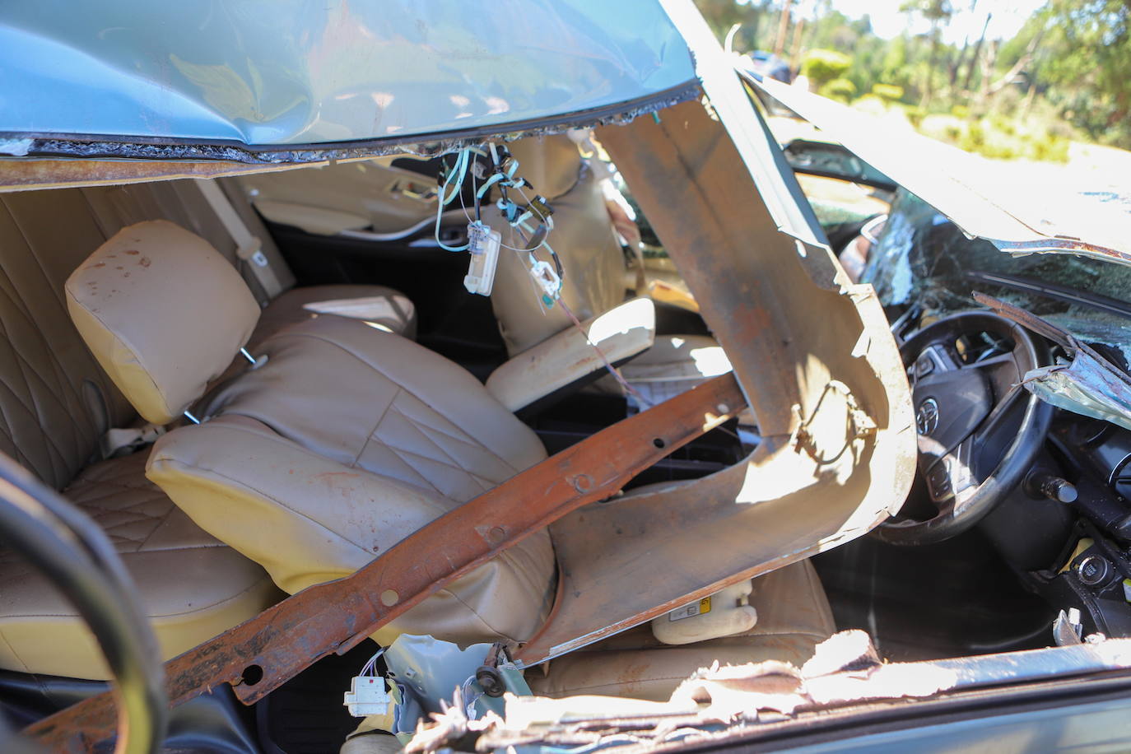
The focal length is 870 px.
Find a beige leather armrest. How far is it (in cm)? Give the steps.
Pixel: (574, 354)
Edges: (492, 394), (655, 314)
Apparent span = √((655 - 492)² + (394 - 314)²) = 182 px
Real span ≈ 32.5 cm
Distance = focal length × real span / apparent span = 870 × 32.5 / 182 = 155.4 cm
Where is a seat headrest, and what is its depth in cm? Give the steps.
Pixel: (160, 315)
Edges: (124, 227), (195, 399)
Apparent span = √((195 - 124)² + (399 - 227)²) = 186 px
Real span ≈ 25.2 cm
Distance = focal length × real span / apparent span = 870 × 25.2 / 186 = 117.9 cm
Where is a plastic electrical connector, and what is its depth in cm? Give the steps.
Pixel: (482, 258)
Edges: (480, 294), (483, 224)
Apparent span = √((483 - 480)² + (294 - 224)²) = 70 px
Real span ≈ 10.7 cm
Distance = focal length × real span / apparent span = 870 × 10.7 / 70 = 133.0 cm
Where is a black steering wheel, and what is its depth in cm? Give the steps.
Pixel: (970, 421)
Edges: (944, 538), (992, 314)
Apparent span = √((992 - 944)² + (538 - 314)²) = 229 px
Real span ≈ 33.2 cm
Distance = focal length × real span / apparent span = 870 × 33.2 / 229 = 126.1 cm
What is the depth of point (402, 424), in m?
1.357
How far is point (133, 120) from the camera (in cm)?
88.2
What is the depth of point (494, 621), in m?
1.101
